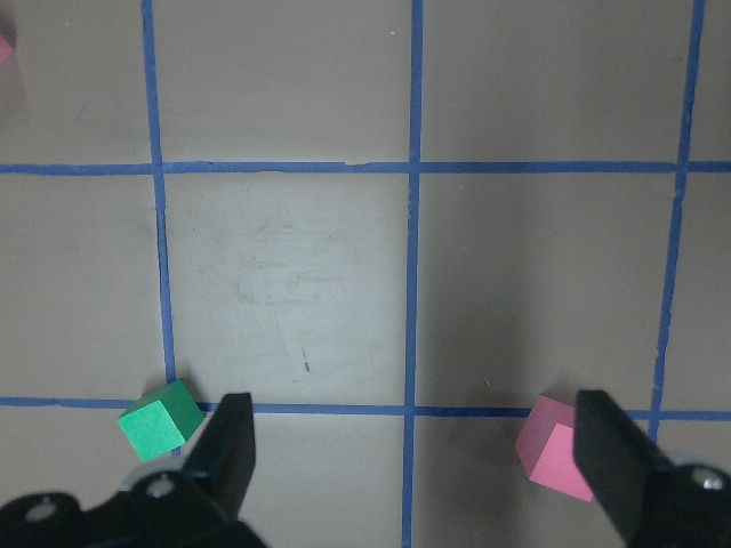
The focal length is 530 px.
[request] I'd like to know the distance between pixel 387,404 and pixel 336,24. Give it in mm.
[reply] approx. 359 mm
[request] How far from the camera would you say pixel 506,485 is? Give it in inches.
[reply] approx. 21.4 in
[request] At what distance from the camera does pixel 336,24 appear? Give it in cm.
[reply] approx. 47.1 cm
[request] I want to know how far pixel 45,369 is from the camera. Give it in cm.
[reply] approx. 54.1 cm
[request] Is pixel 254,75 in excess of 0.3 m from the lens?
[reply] yes
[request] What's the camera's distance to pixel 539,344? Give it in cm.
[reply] approx. 51.5 cm
